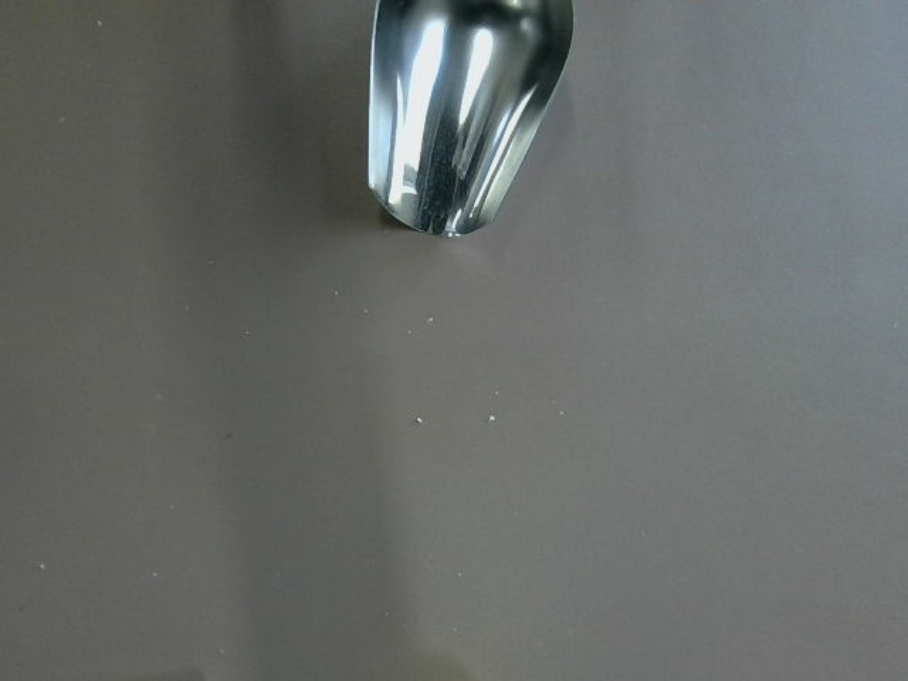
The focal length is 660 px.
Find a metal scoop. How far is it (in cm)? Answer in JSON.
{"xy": [464, 70], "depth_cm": 32.7}
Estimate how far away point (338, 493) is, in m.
0.359
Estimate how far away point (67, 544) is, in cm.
36.6
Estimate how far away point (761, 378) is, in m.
0.349
